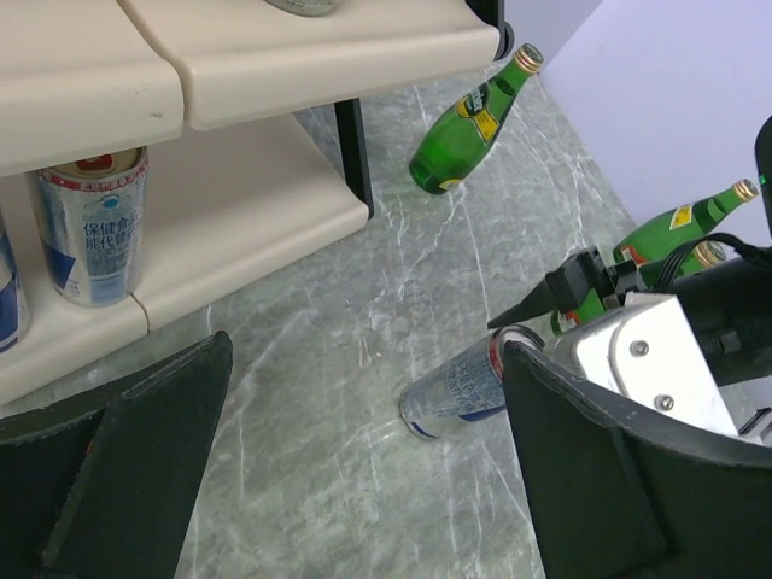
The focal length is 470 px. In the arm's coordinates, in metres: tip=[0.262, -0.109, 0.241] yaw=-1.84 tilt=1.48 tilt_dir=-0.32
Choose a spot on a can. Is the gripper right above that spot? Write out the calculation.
Can: at (89, 199)
Where the gripper would land: (222, 483)
Gap right in the image ~ -0.107 m
Gap up in the image ~ 0.088 m
Image right, in the arm's axes = (cos(yaw), sin(yaw)) = (cos(-1.84), sin(-1.84)) = (-0.266, -0.964)
Image up, in the arm's axes = (-sin(yaw), cos(yaw)) = (0.964, -0.266)
Move = gap right * image right + gap up * image up = -0.107 * (-0.266, -0.964) + 0.088 * (0.964, -0.266) = (0.113, 0.080) m
Goal = tip + move = (0.262, -0.109) + (0.113, 0.080) = (0.375, -0.029) m
Distance to move = sqrt(0.113**2 + 0.080**2) = 0.138 m
Lined up (within 0.02 m)? 0.138 >= 0.02, so no
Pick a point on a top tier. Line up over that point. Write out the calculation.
Top tier: at (250, 60)
Where the gripper would land: (222, 483)
Gap right in the image ~ -0.057 m, ignoring height (the point only appears right of the landing spot because of the viewpoint)
Gap up in the image ~ 0.112 m
Image right, in the arm's axes = (cos(yaw), sin(yaw)) = (cos(-1.84), sin(-1.84)) = (-0.266, -0.964)
Image up, in the arm's axes = (-sin(yaw), cos(yaw)) = (0.964, -0.266)
Move = gap right * image right + gap up * image up = -0.057 * (-0.266, -0.964) + 0.112 * (0.964, -0.266) = (0.123, 0.025) m
Goal = tip + move = (0.262, -0.109) + (0.123, 0.025) = (0.385, -0.084) m
Distance to move = sqrt(0.123**2 + 0.025**2) = 0.126 m
Lined up already (within 0.02 m)? 0.126 >= 0.02, so no
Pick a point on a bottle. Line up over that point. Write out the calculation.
Bottle: at (462, 135)
Where the gripper would land: (222, 483)
Gap right in the image ~ 0.163 m
Gap up in the image ~ 0.350 m
Image right, in the arm's axes = (cos(yaw), sin(yaw)) = (cos(-1.84), sin(-1.84)) = (-0.266, -0.964)
Image up, in the arm's axes = (-sin(yaw), cos(yaw)) = (0.964, -0.266)
Move = gap right * image right + gap up * image up = 0.163 * (-0.266, -0.964) + 0.350 * (0.964, -0.266) = (0.294, -0.250) m
Goal = tip + move = (0.262, -0.109) + (0.294, -0.250) = (0.556, -0.359) m
Distance to move = sqrt(0.294**2 + (-0.250)**2) = 0.386 m
Lined up already (within 0.02 m)? 0.386 >= 0.02, so no
